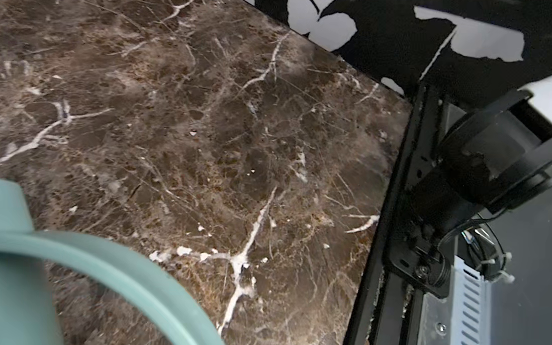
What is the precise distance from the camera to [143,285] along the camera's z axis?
68mm

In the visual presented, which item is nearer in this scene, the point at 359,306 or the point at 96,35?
the point at 359,306

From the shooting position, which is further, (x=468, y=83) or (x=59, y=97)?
(x=468, y=83)

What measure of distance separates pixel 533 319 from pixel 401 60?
1.411 feet

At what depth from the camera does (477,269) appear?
16.35 inches

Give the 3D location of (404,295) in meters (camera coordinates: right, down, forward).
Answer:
(0.129, 0.120, 0.355)

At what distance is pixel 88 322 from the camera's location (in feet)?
0.75

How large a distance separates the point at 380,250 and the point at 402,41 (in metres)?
0.40

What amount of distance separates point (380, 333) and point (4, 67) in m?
0.46

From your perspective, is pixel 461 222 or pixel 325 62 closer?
pixel 461 222

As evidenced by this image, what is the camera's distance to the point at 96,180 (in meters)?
0.30

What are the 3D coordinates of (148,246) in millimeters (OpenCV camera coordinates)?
(-112, 60, 281)

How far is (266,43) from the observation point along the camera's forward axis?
21.67 inches

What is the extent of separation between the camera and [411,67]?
2.141 feet

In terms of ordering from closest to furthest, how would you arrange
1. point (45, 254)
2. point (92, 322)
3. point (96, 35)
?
point (45, 254), point (92, 322), point (96, 35)

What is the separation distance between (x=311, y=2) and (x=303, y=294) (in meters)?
0.53

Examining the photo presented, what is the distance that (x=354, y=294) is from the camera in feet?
1.08

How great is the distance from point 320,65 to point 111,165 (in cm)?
37.4

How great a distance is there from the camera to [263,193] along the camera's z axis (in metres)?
0.36

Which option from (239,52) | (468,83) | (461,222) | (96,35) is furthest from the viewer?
(468,83)

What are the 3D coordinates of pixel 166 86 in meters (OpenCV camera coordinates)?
(-0.136, -0.097, 0.409)

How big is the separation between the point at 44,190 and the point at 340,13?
0.56m

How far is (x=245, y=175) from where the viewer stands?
370 mm
